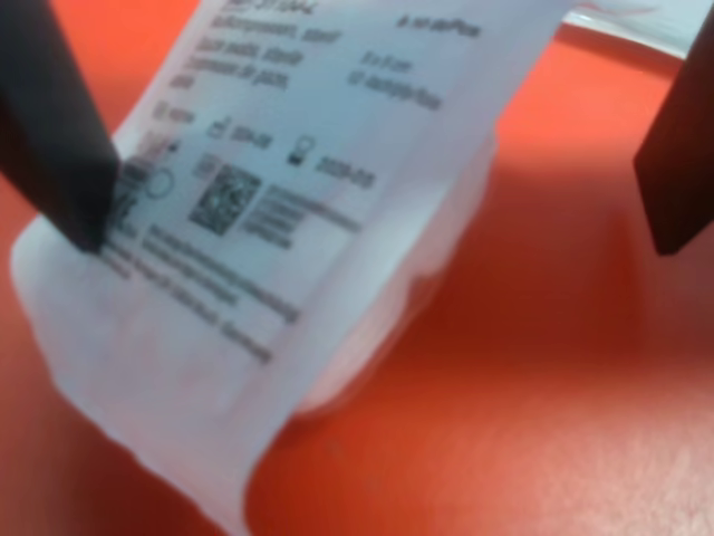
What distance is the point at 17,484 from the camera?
0.326 ft

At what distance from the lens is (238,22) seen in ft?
0.345

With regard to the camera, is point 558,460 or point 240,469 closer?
point 240,469

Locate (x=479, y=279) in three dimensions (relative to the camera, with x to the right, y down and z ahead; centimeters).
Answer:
(1.9, 0.3, 10.9)

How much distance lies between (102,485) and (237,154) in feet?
0.168

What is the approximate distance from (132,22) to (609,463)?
12.8 centimetres

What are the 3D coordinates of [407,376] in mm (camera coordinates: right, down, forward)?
(7, 17, 102)

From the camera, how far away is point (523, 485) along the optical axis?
92 mm

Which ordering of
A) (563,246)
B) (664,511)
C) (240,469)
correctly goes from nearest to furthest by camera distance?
1. (240,469)
2. (664,511)
3. (563,246)

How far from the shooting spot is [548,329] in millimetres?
103

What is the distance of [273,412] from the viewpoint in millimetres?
69

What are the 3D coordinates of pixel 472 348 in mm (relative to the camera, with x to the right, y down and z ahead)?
(17, 13, 103)

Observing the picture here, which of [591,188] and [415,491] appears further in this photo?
[591,188]

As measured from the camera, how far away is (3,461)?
0.101 metres

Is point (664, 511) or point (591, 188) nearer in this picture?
point (664, 511)

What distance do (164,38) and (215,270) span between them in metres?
0.085

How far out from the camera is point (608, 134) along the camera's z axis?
121mm

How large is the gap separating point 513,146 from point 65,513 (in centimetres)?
9.2

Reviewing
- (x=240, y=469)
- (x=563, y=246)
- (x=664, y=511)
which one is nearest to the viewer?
(x=240, y=469)

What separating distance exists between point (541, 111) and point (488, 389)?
55 millimetres

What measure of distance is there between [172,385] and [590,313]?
6.3 centimetres

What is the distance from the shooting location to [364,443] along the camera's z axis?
0.097 metres

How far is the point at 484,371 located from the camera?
0.101 metres
